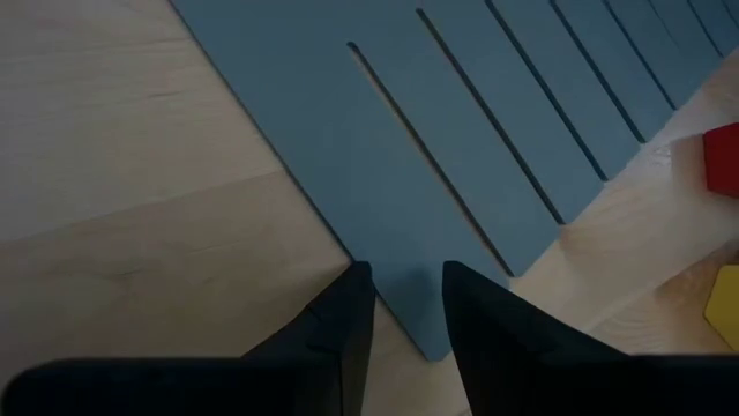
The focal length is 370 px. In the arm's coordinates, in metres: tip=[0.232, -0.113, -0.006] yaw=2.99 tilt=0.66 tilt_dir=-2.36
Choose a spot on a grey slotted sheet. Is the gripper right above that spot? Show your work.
Grey slotted sheet: pixel (463, 150)
Going straight down, the gripper lands at: (398, 276)
Gap right in the picture ~ 0.025 m
Gap up in the picture ~ 0.043 m
Picture right, in the arm's axes = (cos(yaw), sin(yaw)) = (cos(2.99), sin(2.99)) = (-0.989, 0.151)
Picture up, in the arm's axes = (-sin(yaw), cos(yaw)) = (-0.151, -0.989)
Move = gap right * picture right + gap up * picture up = 0.025 * (-0.989, 0.151) + 0.043 * (-0.151, -0.989) = (-0.031, -0.039) m
Target = tip + move = (0.232, -0.113) + (-0.031, -0.039) = (0.201, -0.152) m
Distance to move = sqrt((-0.031)**2 + (-0.039)**2) = 0.050 m
Lined up (within 0.02 m)? 0.050 >= 0.02, so no
